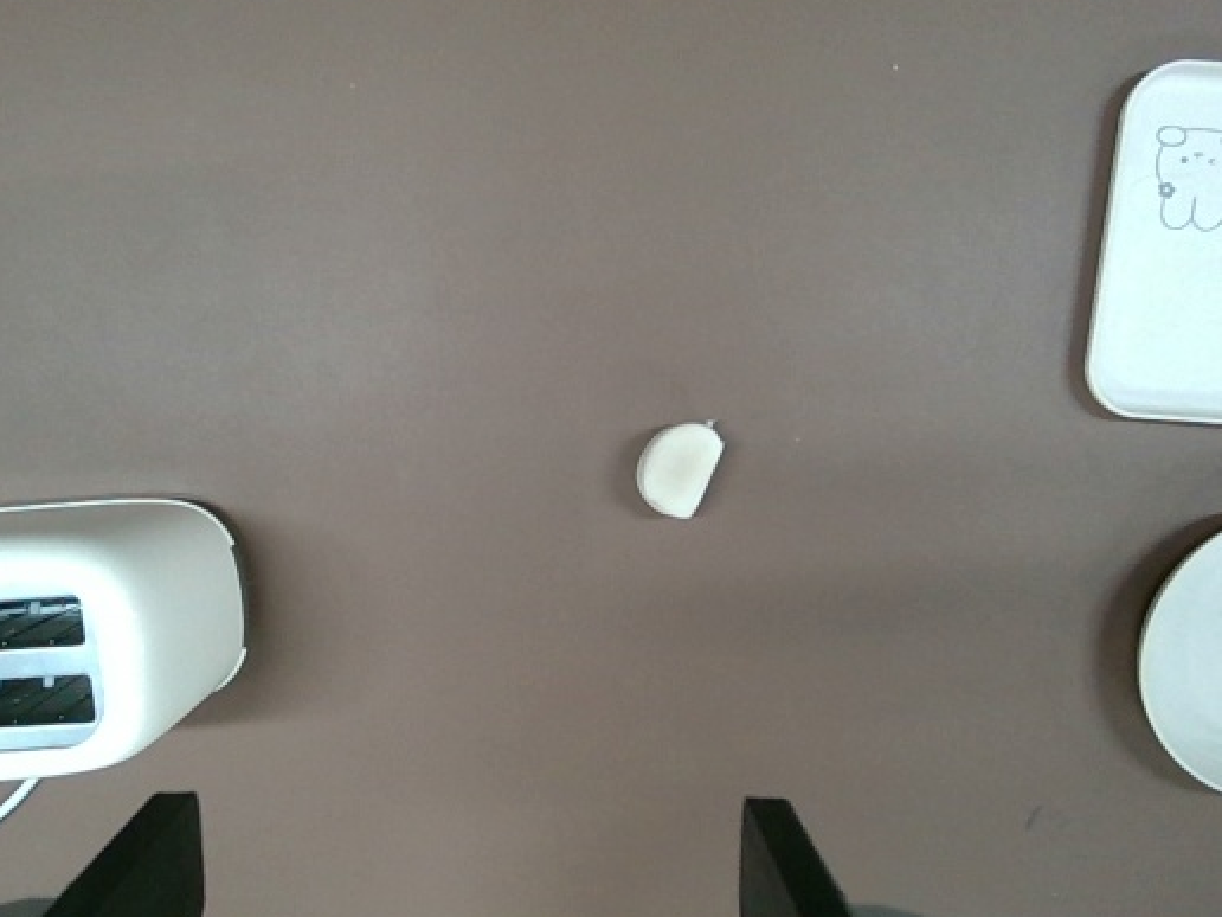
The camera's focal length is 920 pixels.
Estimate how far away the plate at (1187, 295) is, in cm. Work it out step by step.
Actual span ≈ 22.4 cm
Edge pixels: (1182, 62), (1182, 420)
Apparent span = 420 - 62 = 358 px
Depth = focal length · actual span / apparent span = 920 · 22.4 / 358 = 57.6 cm
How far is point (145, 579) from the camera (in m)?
0.49
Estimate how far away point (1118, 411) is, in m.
0.60
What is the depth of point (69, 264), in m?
0.60
